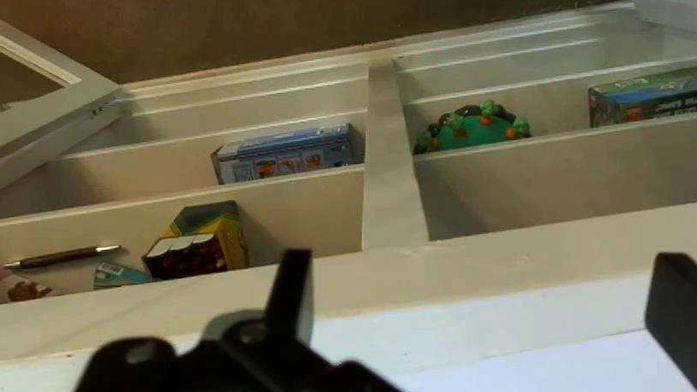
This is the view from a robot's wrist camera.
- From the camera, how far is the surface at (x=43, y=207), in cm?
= 95.8
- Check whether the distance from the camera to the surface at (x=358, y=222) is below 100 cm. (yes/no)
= Yes.
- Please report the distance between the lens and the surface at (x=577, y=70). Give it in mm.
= 1184
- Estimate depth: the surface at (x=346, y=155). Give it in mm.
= 900
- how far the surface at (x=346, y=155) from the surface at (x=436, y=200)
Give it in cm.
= 24.7
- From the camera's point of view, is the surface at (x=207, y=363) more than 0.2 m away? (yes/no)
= No.
